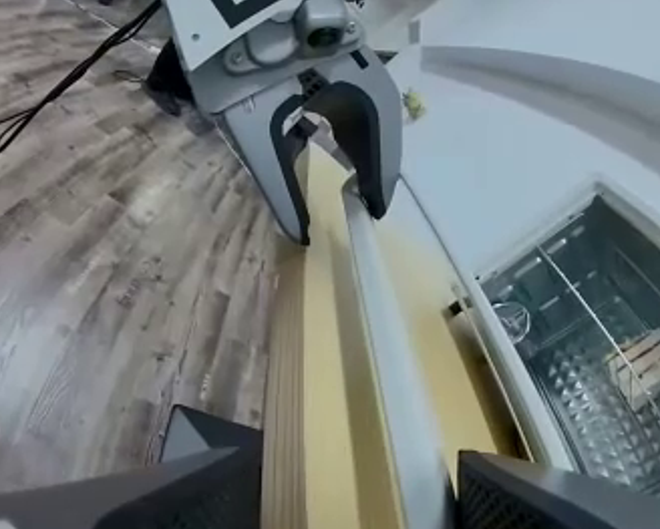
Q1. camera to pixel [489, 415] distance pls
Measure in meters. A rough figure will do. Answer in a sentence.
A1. The estimated depth of pixel [489, 415] from the camera is 0.22 meters.

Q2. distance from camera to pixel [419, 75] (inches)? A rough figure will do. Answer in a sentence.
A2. Pixel [419, 75] sits 96 inches from the camera.

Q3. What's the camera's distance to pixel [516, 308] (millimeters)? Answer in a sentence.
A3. The distance between the lens and pixel [516, 308] is 372 millimeters.

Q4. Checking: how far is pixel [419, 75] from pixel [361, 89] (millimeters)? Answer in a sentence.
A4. The vector from pixel [419, 75] to pixel [361, 89] has a length of 2836 millimeters.

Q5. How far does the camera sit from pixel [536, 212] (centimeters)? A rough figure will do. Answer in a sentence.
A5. Pixel [536, 212] lies at roughly 80 centimeters from the camera.

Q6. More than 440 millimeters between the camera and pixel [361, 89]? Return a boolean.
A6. False

